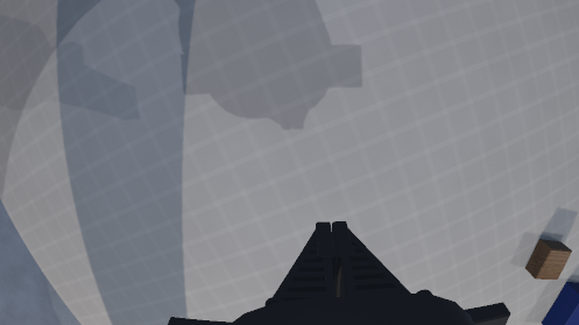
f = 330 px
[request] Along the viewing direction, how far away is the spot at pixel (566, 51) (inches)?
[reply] 7.3 inches
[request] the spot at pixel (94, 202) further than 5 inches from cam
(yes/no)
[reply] yes
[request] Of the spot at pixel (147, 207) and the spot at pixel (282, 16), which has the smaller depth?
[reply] the spot at pixel (282, 16)
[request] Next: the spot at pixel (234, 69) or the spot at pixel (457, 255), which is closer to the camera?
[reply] the spot at pixel (234, 69)
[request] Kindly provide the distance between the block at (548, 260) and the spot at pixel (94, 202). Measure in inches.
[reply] 15.0 inches
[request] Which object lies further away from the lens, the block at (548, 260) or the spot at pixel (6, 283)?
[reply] the spot at pixel (6, 283)
